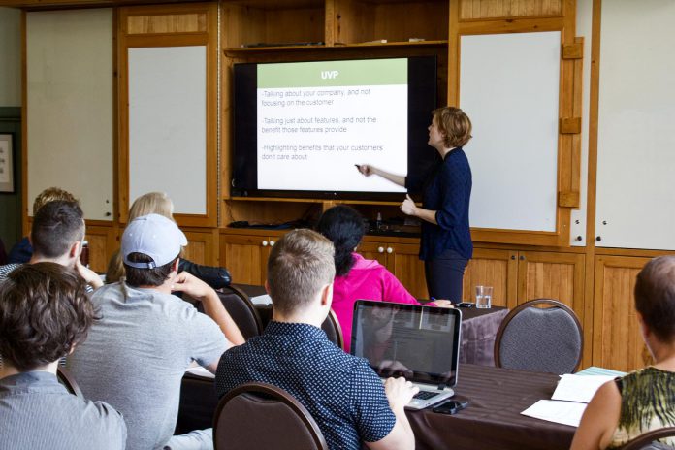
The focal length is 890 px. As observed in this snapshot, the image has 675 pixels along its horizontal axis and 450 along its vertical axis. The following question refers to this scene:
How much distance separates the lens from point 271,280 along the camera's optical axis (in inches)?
82.4

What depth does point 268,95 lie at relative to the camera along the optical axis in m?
6.09

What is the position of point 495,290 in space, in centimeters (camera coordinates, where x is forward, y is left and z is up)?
(539, -96, -40)

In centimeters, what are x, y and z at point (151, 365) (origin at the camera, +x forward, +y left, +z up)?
(238, 50, -37)

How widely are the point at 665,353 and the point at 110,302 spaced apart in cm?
145

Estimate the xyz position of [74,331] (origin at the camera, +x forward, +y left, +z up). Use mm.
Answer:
(1709, 507, -204)

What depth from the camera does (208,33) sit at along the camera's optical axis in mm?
6031

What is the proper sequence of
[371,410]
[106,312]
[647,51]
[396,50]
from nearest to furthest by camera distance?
[371,410] < [106,312] < [647,51] < [396,50]

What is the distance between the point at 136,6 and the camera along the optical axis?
244 inches

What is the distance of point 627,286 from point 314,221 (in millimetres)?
2206

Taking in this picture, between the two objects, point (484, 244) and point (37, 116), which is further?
point (37, 116)

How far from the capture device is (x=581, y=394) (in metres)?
2.48

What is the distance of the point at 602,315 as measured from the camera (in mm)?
5125

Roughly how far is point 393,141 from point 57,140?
2.55 m

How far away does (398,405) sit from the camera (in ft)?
7.04

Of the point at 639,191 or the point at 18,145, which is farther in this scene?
the point at 18,145

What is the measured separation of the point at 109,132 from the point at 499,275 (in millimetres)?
2990

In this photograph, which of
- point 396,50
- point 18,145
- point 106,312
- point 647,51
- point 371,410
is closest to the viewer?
point 371,410

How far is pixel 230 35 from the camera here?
6141mm

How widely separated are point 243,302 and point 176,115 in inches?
114

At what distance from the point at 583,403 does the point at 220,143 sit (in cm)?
411

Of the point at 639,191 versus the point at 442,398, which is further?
the point at 639,191

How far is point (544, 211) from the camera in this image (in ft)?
16.9
